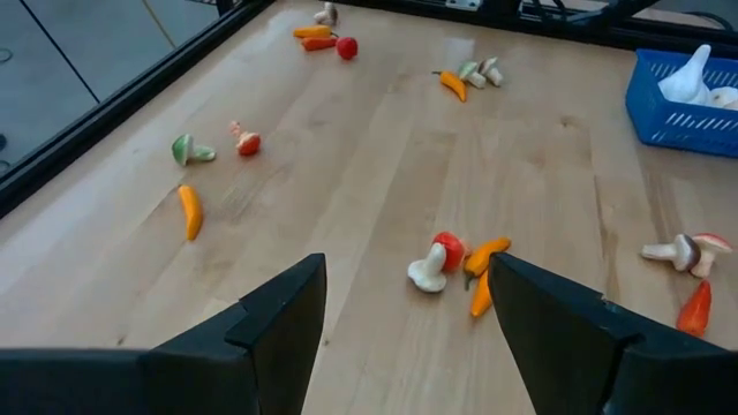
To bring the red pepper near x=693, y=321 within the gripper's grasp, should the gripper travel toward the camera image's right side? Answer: Yes
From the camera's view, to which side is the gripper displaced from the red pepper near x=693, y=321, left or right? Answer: Left
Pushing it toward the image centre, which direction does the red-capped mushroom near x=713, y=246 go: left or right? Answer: Left
